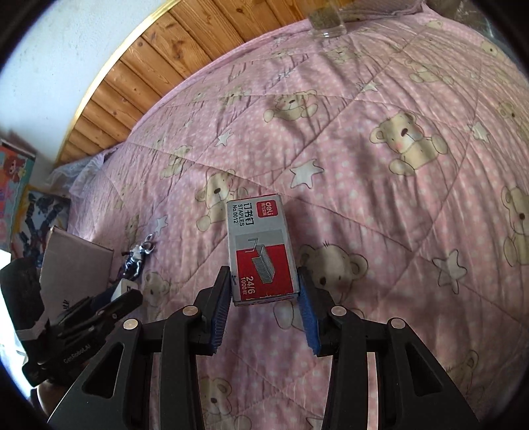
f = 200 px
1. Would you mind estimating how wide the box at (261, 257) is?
About 36 millimeters.
